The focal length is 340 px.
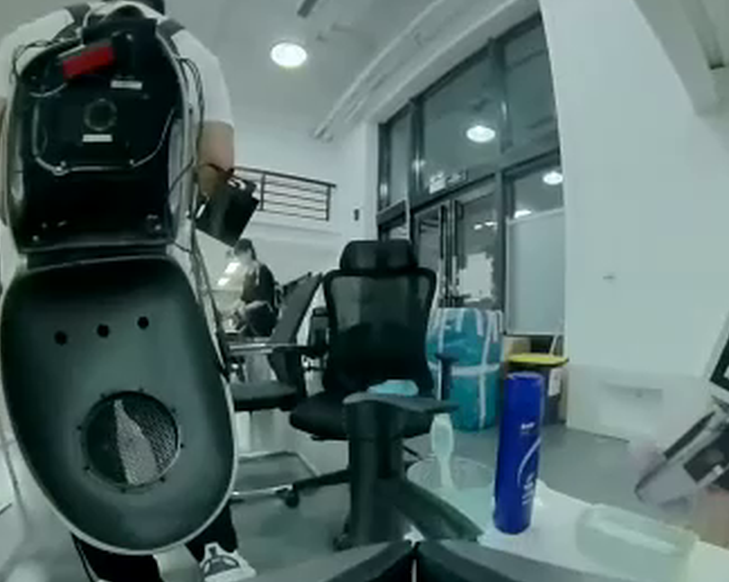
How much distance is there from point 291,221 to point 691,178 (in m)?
5.05

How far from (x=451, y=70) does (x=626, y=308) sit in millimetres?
3831

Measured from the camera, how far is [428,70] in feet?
13.95

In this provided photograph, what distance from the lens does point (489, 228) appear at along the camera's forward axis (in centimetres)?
362.2

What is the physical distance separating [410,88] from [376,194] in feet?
5.30

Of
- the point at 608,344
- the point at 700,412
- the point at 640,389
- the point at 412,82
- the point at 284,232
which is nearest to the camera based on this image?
the point at 700,412

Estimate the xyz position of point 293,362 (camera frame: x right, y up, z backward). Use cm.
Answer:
(-27.7, -27.0, -129.0)

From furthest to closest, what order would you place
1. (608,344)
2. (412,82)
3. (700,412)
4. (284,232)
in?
(284,232)
(412,82)
(608,344)
(700,412)

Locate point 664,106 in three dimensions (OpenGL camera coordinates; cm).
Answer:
(200.4, 144.7, -182.7)

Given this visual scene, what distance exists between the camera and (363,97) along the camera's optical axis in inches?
200.89

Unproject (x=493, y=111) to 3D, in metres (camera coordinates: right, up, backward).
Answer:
(1.392, 2.110, -3.664)

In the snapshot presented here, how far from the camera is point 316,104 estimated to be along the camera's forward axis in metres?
5.59

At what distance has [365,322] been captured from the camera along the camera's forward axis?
4.833 ft

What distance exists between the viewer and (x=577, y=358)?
2.27m

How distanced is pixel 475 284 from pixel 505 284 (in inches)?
15.63

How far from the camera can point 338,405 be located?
1.14 meters

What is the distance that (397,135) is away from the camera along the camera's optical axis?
5.26 m

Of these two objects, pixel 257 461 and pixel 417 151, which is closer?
pixel 257 461

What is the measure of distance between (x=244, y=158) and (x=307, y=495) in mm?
5183

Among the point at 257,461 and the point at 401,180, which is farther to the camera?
the point at 401,180

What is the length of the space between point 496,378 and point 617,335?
3.120 feet

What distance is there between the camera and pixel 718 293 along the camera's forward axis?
147.1 cm
